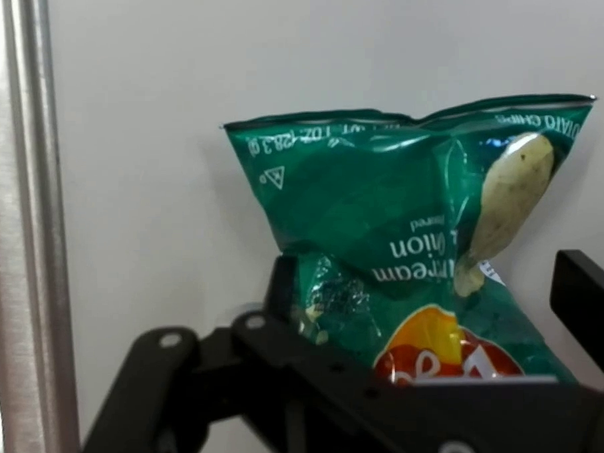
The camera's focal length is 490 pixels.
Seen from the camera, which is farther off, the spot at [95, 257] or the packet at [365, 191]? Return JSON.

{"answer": "spot at [95, 257]"}

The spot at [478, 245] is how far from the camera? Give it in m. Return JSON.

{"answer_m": 0.162}

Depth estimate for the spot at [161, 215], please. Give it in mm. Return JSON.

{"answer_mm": 213}

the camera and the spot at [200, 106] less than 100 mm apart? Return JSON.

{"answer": false}

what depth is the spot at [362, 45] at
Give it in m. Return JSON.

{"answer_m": 0.190}

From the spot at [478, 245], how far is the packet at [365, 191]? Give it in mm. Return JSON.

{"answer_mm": 43}

